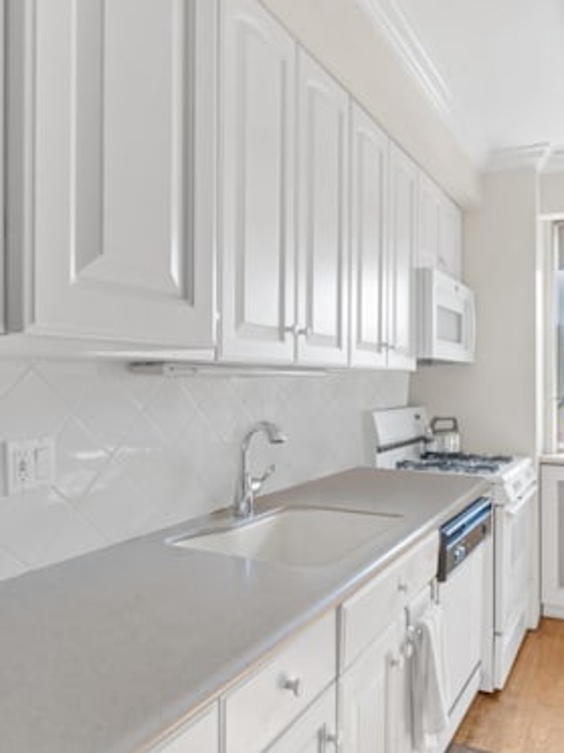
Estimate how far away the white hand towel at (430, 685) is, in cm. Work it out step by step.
Endpoints: (427, 607), (431, 746)
Real size ≈ 38.7 cm
Apparent size = √((431 − 427)² + (746 − 607)²) = 139 px
Focal length ≈ 590 px
Depth = focal length × real size ÷ apparent size = 590 × 38.7 ÷ 139 = 164.3 cm
